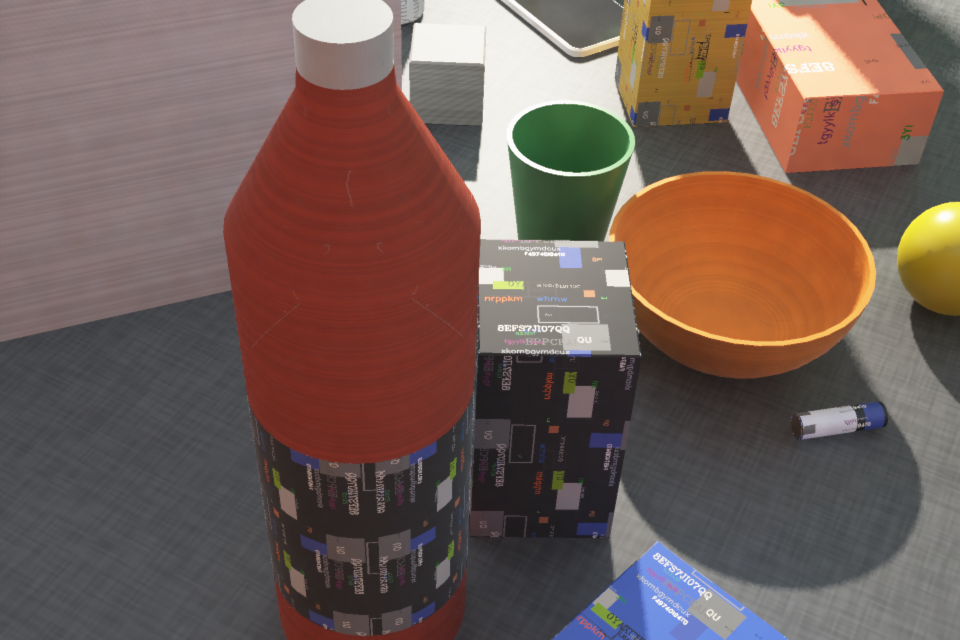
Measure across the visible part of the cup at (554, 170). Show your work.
Actual span ≈ 6.7 cm
Edge pixels: (510, 170), (626, 170)
Apparent span = 626 − 510 = 116 px
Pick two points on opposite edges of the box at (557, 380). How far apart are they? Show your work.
Actual span ≈ 14.9 cm
Edge pixels: (551, 537), (563, 241)
Apparent span = √((563 − 551)² + (537 − 241)²) = 296 px
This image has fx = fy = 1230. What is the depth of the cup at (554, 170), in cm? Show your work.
Depth = focal length × actual span ÷ apparent span = 1230 × 6.7 ÷ 116 = 71.0 cm
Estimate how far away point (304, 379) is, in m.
0.42
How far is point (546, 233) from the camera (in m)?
0.73
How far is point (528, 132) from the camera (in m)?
0.74
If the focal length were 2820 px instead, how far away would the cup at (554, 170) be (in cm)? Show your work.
Depth = focal length × actual span ÷ apparent span = 2820 × 6.7 ÷ 116 = 162.9 cm
